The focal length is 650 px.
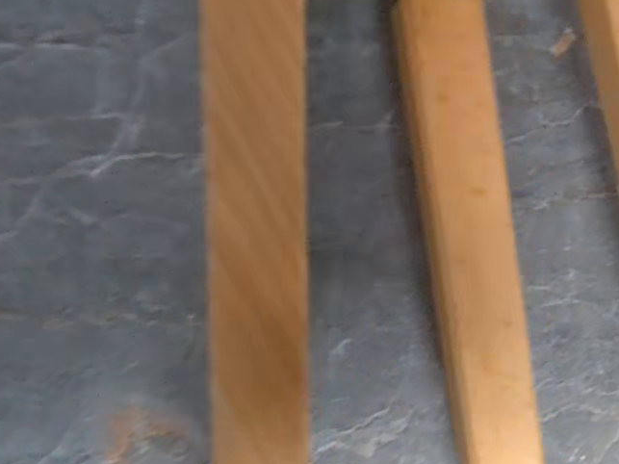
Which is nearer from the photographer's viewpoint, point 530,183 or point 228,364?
point 228,364

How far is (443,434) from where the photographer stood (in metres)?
0.16

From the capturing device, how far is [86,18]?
0.16 m

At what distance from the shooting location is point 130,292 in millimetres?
157

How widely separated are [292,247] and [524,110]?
0.251 ft

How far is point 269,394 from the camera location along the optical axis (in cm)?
12.9

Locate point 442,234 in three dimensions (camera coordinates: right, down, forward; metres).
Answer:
(0.031, 0.000, 0.148)

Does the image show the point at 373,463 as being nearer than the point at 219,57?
No

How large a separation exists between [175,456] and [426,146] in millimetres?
86

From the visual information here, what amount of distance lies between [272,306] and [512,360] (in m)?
0.06

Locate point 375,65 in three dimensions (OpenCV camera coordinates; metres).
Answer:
(0.018, -0.037, 0.164)

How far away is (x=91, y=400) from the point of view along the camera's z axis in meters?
0.15

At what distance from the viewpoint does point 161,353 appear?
15.6cm

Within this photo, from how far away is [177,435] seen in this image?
0.15m

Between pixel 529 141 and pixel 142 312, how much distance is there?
101mm

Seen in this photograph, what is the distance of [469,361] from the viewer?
146 millimetres

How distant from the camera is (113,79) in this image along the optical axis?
160mm

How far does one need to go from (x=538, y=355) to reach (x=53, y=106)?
4.78 inches

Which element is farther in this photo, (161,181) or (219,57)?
(161,181)

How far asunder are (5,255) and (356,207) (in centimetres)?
7.2

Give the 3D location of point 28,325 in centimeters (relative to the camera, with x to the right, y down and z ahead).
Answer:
(-5.5, 2.0, 15.5)
